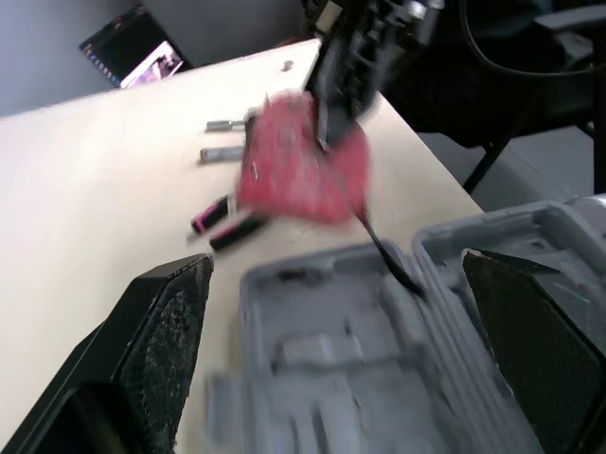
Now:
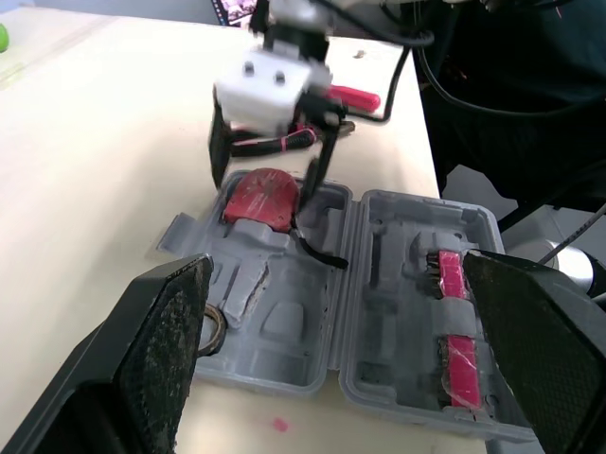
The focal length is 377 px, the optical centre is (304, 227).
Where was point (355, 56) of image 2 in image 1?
[283, 69]
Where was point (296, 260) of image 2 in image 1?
[395, 377]
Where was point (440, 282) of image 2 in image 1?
hidden
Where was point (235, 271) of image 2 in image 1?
[333, 437]
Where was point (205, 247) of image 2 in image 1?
[274, 416]
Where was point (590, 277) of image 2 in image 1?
out of view
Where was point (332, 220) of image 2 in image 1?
[402, 296]
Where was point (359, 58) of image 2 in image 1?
[288, 70]
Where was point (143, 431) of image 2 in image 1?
on the gripper
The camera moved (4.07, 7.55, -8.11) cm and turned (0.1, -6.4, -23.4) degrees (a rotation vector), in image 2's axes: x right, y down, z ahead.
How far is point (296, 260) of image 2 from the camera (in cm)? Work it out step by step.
Same point in image 1: (395, 377)
Lens distortion: small
Corrected for the turn = (395, 377) rotated by (-0.1, 6.4, 23.4) degrees = (370, 414)
Parallax in y = 414 - 260 = 154 px
Pixels from centre = 414 - 227 = 187 px
Depth = (focal length * move down - pixels from centre * move ahead) / parallax = (377 * 7.55 - 187 * (-8.11)) / 154 = (2846.35 - (-1516.57)) / 154 = 4362.92 / 154 = 28.3 cm
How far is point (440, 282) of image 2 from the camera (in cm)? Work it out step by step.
Same point in image 1: hidden, so can't triangulate
Estimated depth ≈ 27.2 cm
